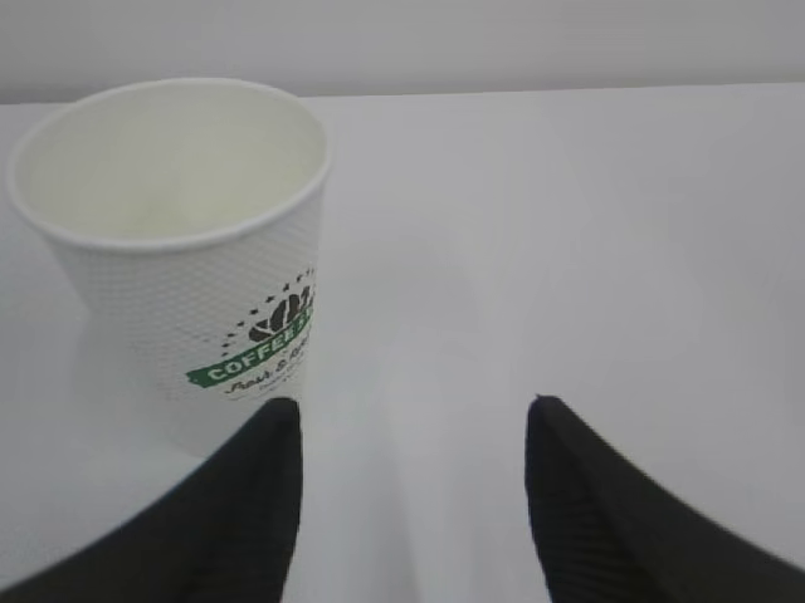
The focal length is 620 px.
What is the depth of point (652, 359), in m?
0.28
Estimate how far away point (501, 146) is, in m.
0.41
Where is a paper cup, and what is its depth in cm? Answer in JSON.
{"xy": [199, 273], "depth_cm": 15.4}
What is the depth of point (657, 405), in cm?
25.8
